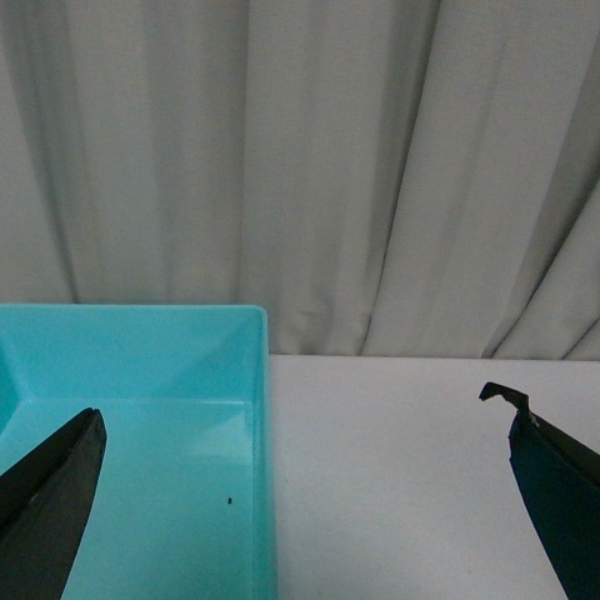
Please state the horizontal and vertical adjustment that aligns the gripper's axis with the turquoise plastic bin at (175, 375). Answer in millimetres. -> 78mm to the left, then 212mm down.
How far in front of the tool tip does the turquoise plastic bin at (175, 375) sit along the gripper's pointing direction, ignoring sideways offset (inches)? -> About 11.3in.
